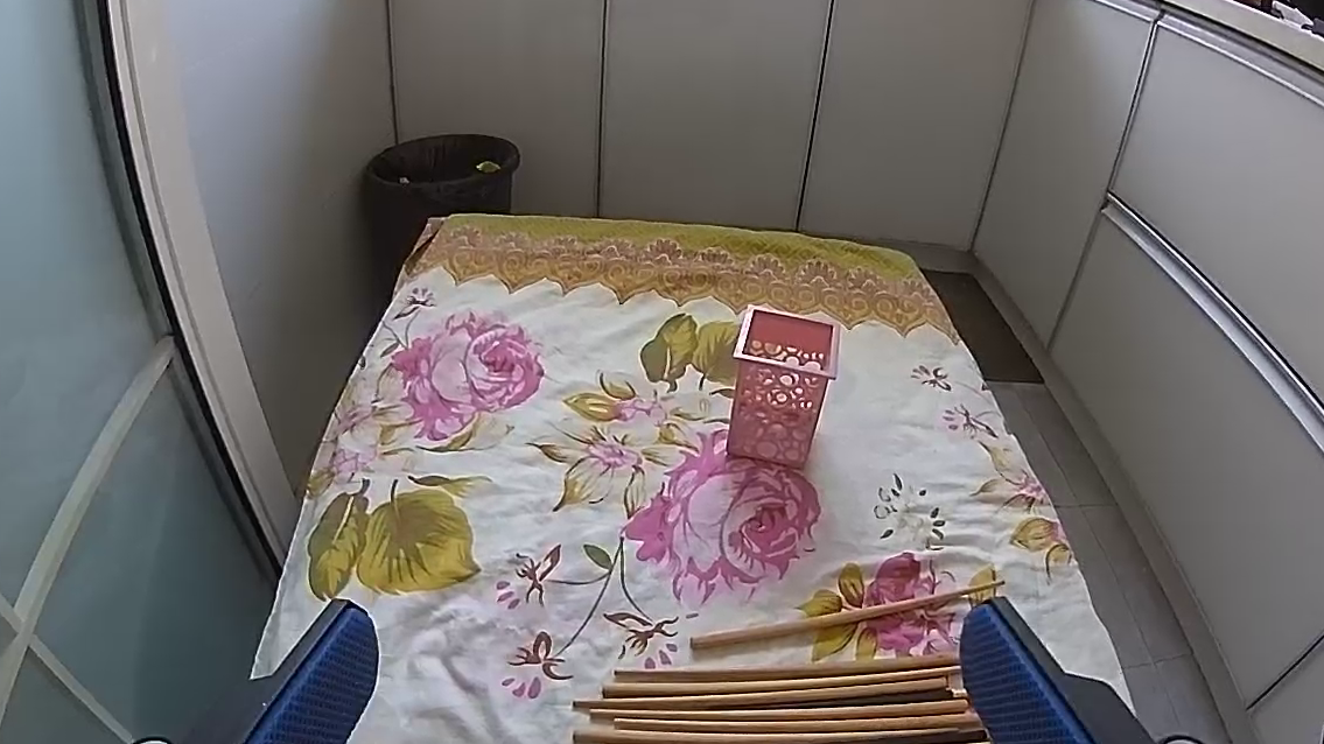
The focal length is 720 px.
For someone behind the camera facing the same way, is the black waste bin near (442,191) on their left-hand side?
1: no
2: yes
2

To protect a centred gripper from the wooden chopstick near (896,606), on which side should a bumper pad go, right or left?
1: left
2: right
2

